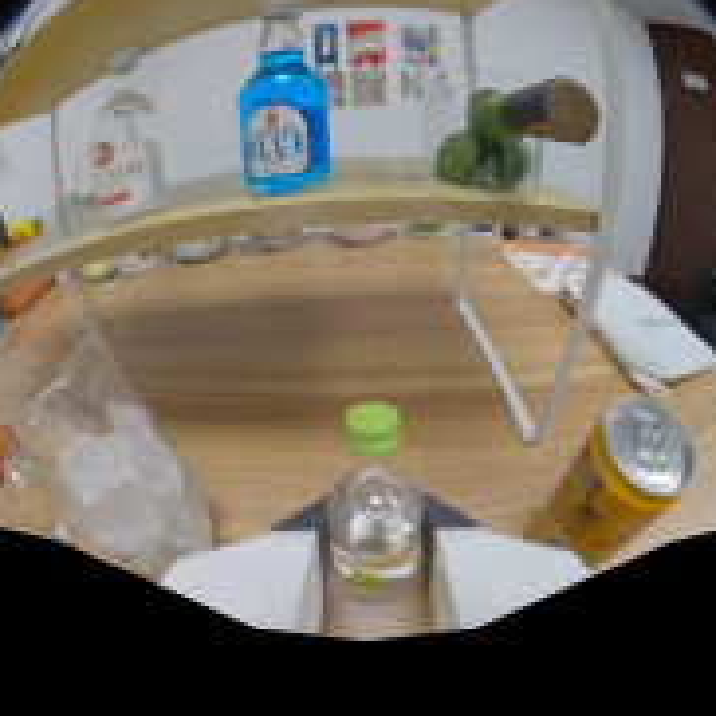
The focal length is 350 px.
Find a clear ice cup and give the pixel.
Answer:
(100, 462)

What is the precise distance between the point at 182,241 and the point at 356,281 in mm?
318

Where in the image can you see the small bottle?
(375, 505)

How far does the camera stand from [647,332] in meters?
0.270

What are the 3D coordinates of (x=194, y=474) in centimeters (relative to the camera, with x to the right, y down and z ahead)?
(-11.0, 8.0, 20.4)

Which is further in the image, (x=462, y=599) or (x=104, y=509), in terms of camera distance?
(x=104, y=509)

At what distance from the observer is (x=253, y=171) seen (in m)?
0.121

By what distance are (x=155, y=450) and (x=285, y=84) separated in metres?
0.152

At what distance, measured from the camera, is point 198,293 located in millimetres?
428

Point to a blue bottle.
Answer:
[285,104]

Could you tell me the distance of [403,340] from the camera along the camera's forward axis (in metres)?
0.318

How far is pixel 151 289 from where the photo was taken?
0.459 m

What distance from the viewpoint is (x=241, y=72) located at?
128.5cm

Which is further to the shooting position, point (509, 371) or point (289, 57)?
point (509, 371)

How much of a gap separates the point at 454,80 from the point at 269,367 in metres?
0.256

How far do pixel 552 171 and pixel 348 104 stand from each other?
130.3 cm

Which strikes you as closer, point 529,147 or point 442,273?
point 529,147

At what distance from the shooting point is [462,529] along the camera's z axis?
0.103 metres

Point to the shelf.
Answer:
[300, 206]

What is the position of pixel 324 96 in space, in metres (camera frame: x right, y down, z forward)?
(-0.015, -0.107, 0.111)

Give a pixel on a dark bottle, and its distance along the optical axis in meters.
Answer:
[552,108], 0.061 meters

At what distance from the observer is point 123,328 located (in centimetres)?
36.5

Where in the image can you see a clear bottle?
[112, 155]
